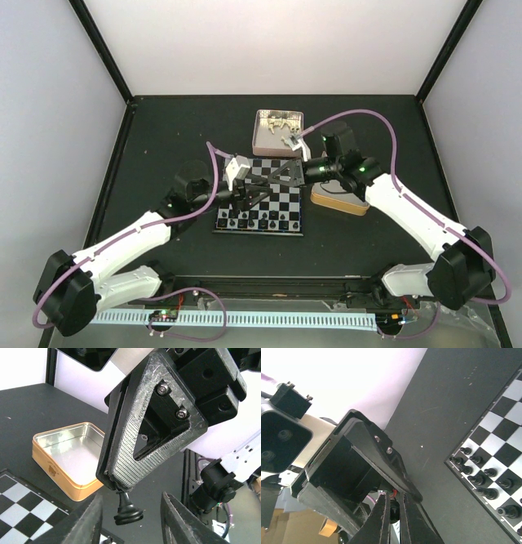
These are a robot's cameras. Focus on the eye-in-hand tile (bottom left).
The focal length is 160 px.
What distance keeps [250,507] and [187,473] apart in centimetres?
24.6

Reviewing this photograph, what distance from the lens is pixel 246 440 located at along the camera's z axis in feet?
1.191

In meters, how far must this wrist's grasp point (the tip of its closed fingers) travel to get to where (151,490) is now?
0.370

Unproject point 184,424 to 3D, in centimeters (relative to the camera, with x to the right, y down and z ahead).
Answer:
(3.7, -1.6, 11.0)

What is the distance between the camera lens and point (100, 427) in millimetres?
607

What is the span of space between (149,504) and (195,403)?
34.6 cm

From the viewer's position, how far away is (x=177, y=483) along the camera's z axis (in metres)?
0.514

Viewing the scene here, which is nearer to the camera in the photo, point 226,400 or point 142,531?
point 226,400

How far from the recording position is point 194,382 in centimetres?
10.5

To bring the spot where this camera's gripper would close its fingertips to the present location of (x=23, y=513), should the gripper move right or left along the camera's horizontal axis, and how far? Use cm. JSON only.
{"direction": "left", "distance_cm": 18.6}

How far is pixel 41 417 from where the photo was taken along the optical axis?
1.723 feet

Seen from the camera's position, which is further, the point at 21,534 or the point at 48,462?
the point at 48,462

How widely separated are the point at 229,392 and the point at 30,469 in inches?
15.80

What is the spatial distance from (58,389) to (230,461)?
0.730 metres

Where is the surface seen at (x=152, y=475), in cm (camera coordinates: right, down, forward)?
(6.9, 8.8, 50.3)

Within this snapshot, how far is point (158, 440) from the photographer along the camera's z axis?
0.127 meters

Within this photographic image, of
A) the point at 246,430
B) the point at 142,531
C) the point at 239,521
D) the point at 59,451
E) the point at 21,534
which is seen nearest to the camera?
the point at 21,534

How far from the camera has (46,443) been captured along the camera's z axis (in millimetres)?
410

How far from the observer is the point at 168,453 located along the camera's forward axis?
99 millimetres

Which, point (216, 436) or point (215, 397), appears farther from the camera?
point (216, 436)

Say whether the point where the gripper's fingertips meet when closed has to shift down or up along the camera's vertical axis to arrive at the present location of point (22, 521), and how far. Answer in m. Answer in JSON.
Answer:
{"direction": "down", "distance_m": 0.091}

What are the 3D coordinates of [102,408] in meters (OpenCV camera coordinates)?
(-0.135, -0.181, 0.763)

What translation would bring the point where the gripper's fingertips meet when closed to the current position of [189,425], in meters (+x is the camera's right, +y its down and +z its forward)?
(0.038, -0.047, 0.012)

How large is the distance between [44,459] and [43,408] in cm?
29.8

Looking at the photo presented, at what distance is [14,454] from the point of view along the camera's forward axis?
14.77 inches

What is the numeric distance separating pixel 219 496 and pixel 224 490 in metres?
0.021

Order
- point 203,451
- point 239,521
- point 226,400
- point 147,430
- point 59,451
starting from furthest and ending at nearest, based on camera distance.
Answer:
point 203,451
point 239,521
point 59,451
point 147,430
point 226,400
